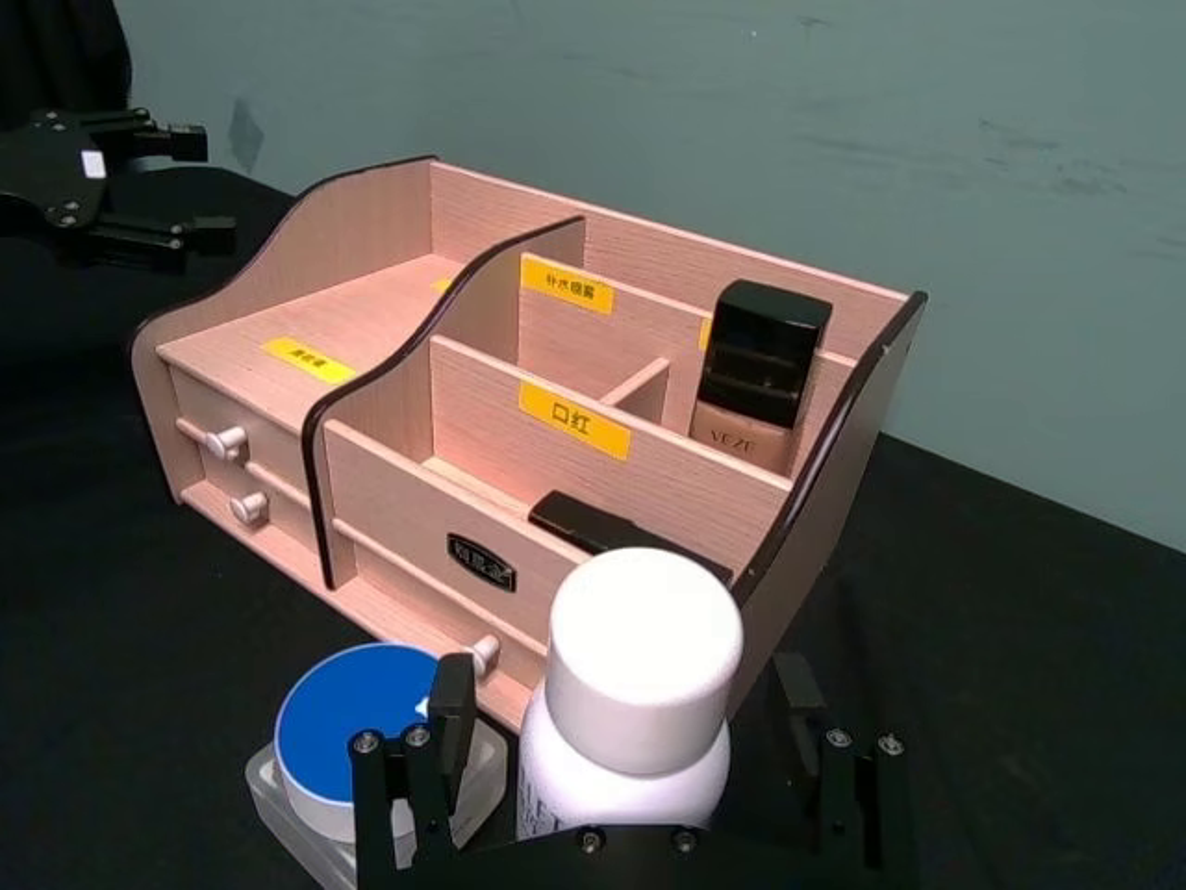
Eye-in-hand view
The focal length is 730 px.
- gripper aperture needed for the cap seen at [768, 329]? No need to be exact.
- 4 cm
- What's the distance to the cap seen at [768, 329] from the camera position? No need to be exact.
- 24 cm
